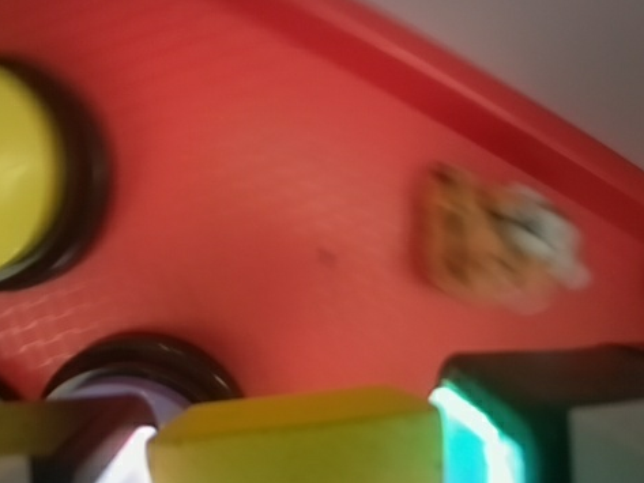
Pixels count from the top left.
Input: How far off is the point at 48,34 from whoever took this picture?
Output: 15.9 cm
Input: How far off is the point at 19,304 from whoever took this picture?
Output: 16.7 cm
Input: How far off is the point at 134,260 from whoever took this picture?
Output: 16.9 cm
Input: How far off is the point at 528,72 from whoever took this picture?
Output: 17.5 cm
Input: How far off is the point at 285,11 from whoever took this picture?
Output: 15.7 cm
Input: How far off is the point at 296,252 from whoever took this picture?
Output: 17.3 cm
